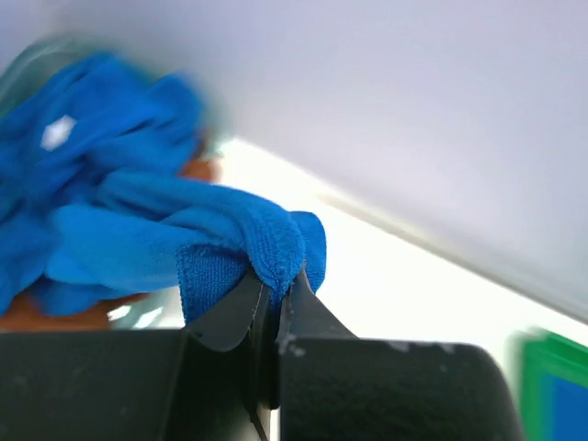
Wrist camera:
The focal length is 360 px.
distance camera the point at (478, 122)
Round it. Don't use digits.
thirty-nine centimetres

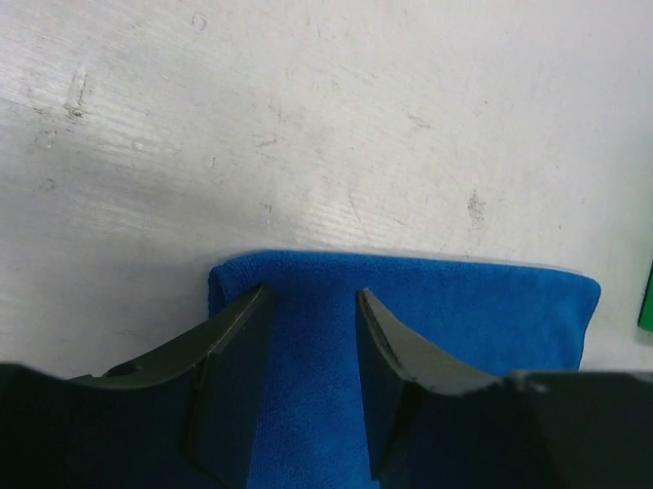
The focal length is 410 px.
distance camera the point at (206, 373)
Round it. Don't use digits.
seven centimetres

